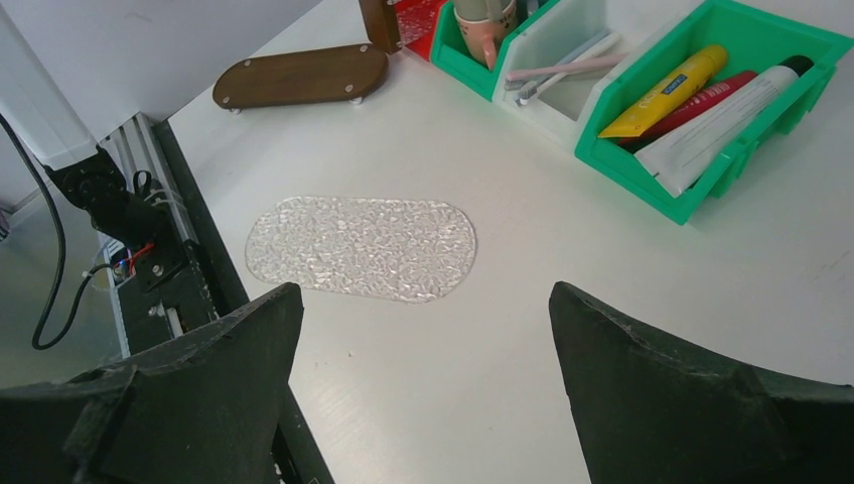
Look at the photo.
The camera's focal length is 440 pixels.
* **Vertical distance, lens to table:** 387mm
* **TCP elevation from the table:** 255mm
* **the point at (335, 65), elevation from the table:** 27mm
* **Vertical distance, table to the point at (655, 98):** 60mm
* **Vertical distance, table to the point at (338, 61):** 27mm
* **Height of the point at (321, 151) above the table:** 0mm
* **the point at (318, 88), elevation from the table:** 25mm
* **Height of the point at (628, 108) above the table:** 51mm
